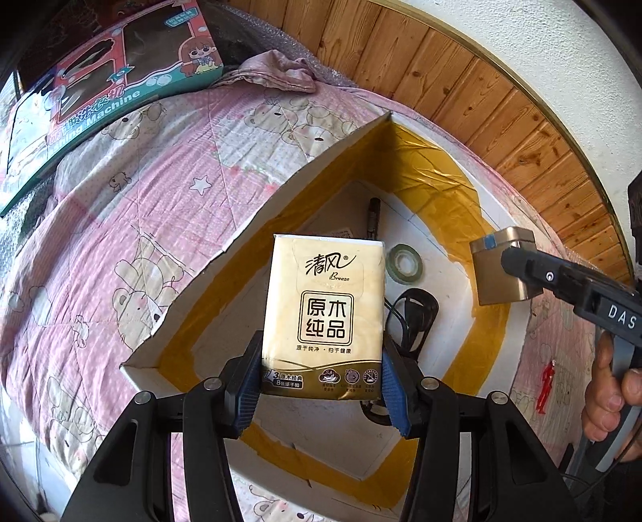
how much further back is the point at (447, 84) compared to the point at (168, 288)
Roughly 0.099 m farther from the camera.
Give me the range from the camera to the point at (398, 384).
The depth is 0.078 m.
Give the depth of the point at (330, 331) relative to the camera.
Around 0.101 m.
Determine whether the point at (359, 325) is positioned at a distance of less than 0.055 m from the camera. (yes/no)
No
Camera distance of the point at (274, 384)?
About 0.094 m.
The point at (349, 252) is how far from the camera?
Approximately 0.112 m.
